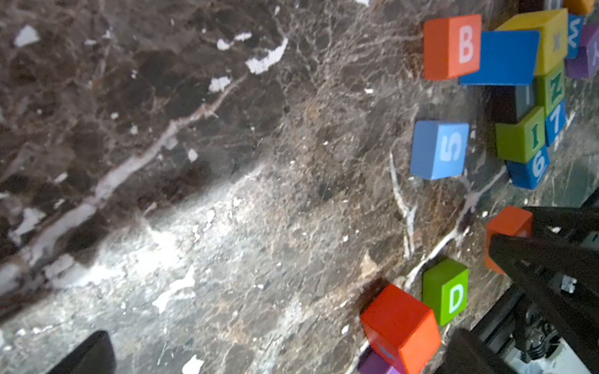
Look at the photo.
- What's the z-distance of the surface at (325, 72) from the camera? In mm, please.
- 152 millimeters.
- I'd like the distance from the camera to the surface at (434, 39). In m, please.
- 0.182 meters.
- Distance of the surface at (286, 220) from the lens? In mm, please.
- 158 millimeters.
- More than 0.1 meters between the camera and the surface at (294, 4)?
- Yes.
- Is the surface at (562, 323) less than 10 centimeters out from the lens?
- No.
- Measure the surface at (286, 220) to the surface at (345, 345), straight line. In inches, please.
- 3.6 inches.
